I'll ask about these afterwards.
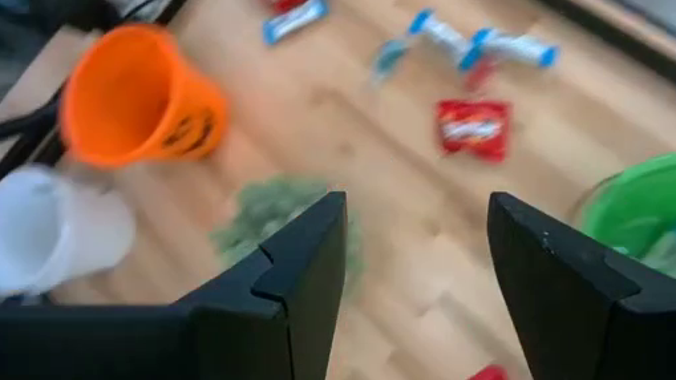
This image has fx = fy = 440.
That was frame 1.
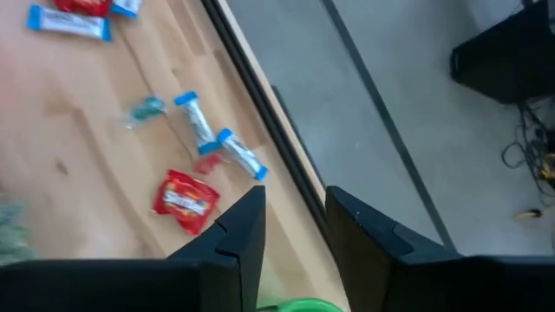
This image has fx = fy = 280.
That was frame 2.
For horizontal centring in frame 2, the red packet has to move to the right.
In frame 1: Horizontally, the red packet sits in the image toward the right.
